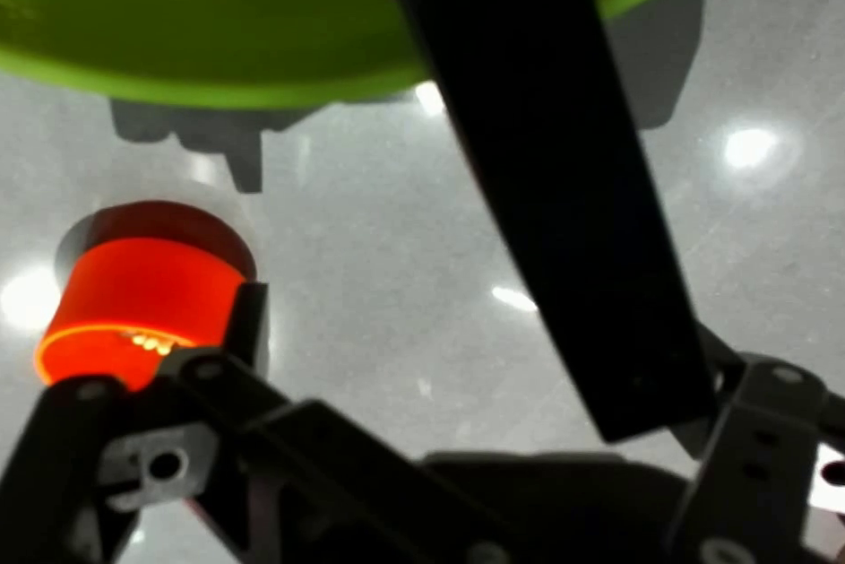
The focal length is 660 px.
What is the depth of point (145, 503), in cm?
11.4
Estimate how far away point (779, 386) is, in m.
0.113
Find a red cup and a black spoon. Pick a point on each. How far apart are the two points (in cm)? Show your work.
Red cup: at (149, 295), depth ≈ 17.7 cm
Black spoon: at (560, 188), depth ≈ 8.1 cm
Offset across the image ≈ 8.0 cm
Depth offset = 17.7 - 8.1 = 9.6 cm
Straight-line distance = sqrt(offset across the image^2 + depth offset^2) = sqrt(8.0^2 + 9.6^2) = 12.5 cm
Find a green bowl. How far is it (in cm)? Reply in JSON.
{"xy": [157, 34], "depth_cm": 9.7}
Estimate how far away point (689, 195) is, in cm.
21.6
